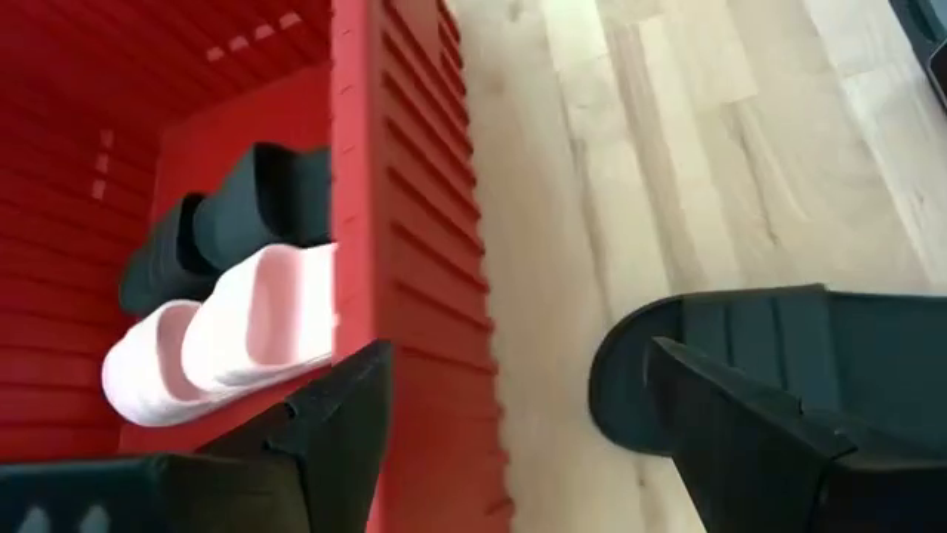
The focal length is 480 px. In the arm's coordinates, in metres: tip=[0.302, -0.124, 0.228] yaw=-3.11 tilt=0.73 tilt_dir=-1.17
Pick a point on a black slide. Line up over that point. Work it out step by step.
Black slide: pixel (844, 348)
Going straight down, the gripper lands at: (598, 405)
Error right in the image ≈ 0.138 m
Error up in the image ≈ 0.027 m
Image right, in the arm's axes = (cos(yaw), sin(yaw)) = (cos(-3.11), sin(-3.11)) = (-1.000, -0.032)
Image up, in the arm's axes = (-sin(yaw), cos(yaw)) = (0.032, -1.000)
Move = error right * image right + error up * image up = 0.138 * (-1.000, -0.032) + 0.027 * (0.032, -1.000) = (-0.137, -0.031) m
Target = tip + move = (0.302, -0.124) + (-0.137, -0.031) = (0.165, -0.155) m
Length of the move = sqrt((-0.137)^2 + (-0.031)^2) = 0.140 m
Lined up before moving (within 0.02 m)? 0.140 >= 0.02, so no
